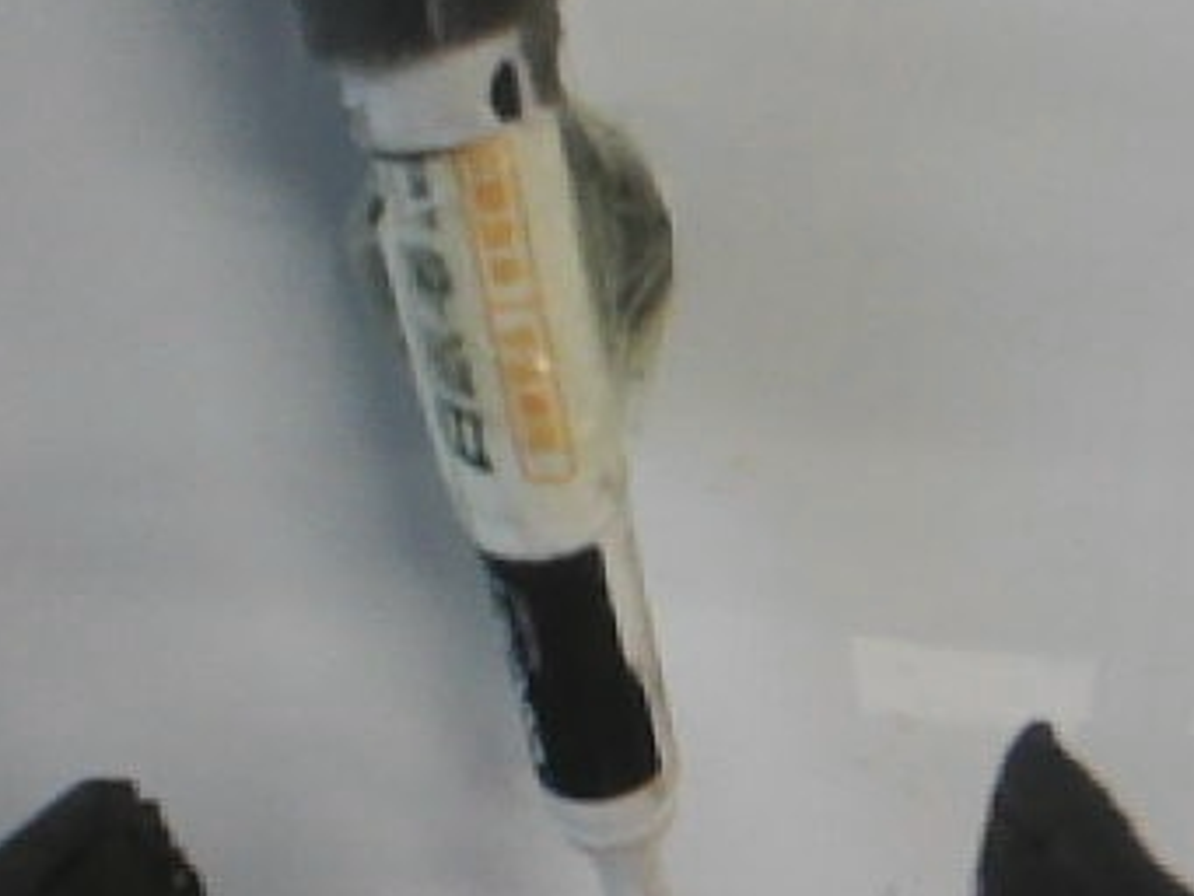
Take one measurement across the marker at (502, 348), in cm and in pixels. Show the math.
Actual size ≈ 2.4 cm
Edge pixels: (414, 373), (647, 309)
Size in pixels = √((647 − 414)² + (373 − 309)²) = 242 px
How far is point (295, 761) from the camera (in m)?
0.206
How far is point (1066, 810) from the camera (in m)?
0.110
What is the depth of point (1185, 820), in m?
0.213
